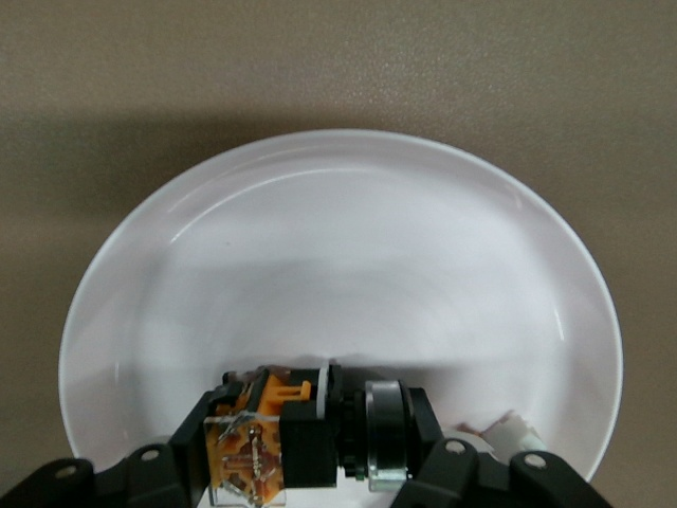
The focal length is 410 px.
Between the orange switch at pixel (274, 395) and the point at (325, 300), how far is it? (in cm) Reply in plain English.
Around 3.5cm, point to point.

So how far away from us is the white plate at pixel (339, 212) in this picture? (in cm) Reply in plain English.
Close to 13.2cm.

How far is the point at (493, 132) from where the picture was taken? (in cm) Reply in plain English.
13.0cm, roughly.

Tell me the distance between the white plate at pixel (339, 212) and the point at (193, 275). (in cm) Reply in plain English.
approx 5.3cm

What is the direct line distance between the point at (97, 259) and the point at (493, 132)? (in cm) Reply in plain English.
It's about 12.8cm.

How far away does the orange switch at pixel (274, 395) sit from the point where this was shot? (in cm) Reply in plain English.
Close to 13.1cm.

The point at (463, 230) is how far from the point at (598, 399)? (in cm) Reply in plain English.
Approximately 7.7cm.

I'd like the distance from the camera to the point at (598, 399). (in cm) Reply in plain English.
Estimated at 14.1cm.

